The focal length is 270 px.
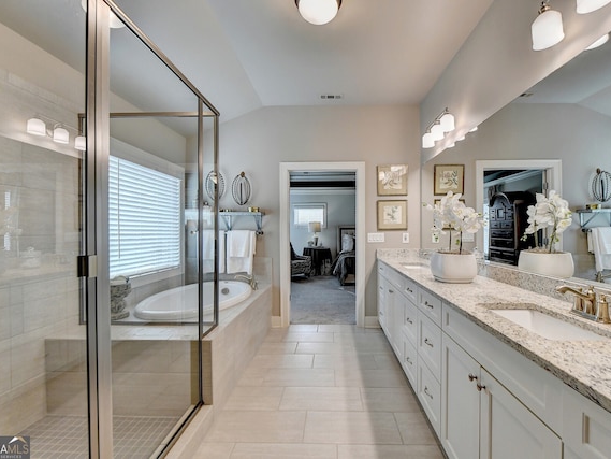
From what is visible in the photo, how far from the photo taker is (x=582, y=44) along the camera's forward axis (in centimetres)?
120

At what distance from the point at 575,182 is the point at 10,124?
9.08 ft

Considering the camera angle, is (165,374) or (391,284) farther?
(391,284)

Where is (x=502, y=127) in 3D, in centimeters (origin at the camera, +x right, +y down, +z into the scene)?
(130, -68, 180)

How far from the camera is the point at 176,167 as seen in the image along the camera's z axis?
7.67 feet

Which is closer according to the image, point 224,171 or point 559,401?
point 559,401

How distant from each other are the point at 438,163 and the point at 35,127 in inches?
125

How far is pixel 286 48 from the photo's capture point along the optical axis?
2.32m

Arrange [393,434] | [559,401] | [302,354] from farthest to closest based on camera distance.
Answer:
[302,354] > [393,434] > [559,401]

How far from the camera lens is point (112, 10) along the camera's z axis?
3.84 feet

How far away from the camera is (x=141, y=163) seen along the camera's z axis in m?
2.04

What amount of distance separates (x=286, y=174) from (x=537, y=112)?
2.48 m

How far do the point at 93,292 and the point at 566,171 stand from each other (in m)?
2.18

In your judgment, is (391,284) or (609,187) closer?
(609,187)

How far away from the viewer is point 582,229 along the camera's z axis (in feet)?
4.14

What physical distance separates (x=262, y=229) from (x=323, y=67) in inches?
76.1

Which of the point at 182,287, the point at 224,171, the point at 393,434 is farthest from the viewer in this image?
the point at 224,171

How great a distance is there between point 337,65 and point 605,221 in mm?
2253

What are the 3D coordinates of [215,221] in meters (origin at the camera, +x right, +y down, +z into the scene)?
(-0.72, -0.06, 2.16)

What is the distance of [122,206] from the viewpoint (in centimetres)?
166

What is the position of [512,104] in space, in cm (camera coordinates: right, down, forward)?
(129, -78, 170)

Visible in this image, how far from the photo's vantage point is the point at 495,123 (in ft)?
6.12

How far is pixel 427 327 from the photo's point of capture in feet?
5.51
